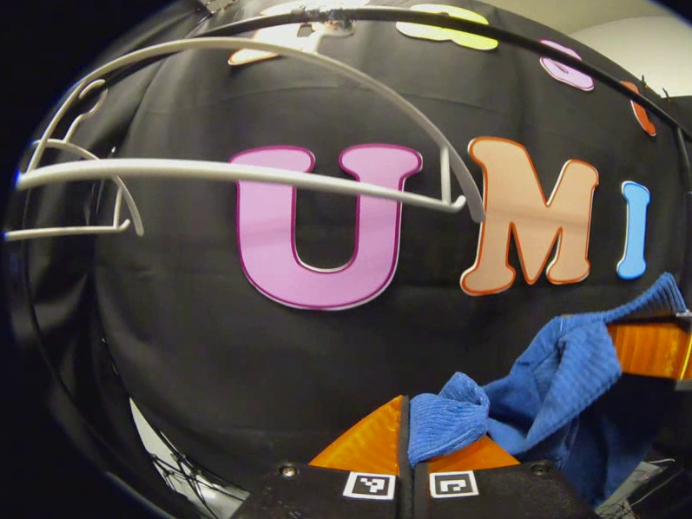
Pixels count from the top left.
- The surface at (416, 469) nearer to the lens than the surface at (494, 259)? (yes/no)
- Yes
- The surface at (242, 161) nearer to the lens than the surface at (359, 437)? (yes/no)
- No
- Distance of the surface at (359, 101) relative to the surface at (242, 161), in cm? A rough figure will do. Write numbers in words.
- Twenty-one centimetres
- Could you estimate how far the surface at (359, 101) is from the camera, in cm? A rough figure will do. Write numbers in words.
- Thirty-seven centimetres
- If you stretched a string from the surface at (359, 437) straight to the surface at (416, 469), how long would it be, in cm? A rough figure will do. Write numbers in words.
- Three centimetres
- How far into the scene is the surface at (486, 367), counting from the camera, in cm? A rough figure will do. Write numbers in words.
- Thirty-seven centimetres
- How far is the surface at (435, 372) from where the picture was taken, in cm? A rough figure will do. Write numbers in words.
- Thirty-seven centimetres
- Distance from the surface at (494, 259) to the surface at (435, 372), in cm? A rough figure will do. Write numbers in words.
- Twenty-two centimetres
